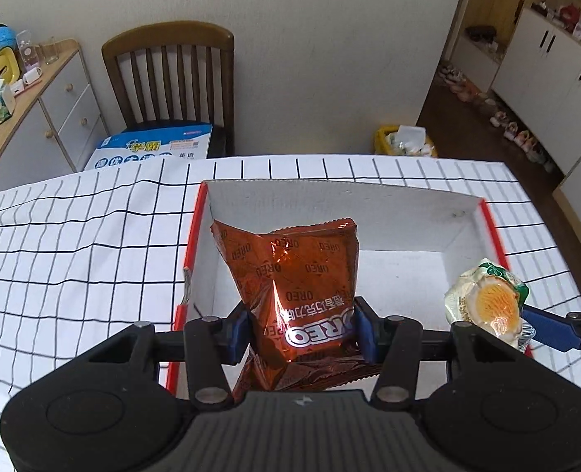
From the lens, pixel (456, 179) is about 42.9 cm away.
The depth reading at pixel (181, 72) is 83.8 cm.
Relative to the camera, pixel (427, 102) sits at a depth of 193.9 cm.
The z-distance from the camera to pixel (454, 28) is 203.0 cm.
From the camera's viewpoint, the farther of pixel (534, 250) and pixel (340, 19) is pixel (340, 19).
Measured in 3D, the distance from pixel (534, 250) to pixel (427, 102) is 196.0 cm.
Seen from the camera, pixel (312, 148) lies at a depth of 126.2 cm.
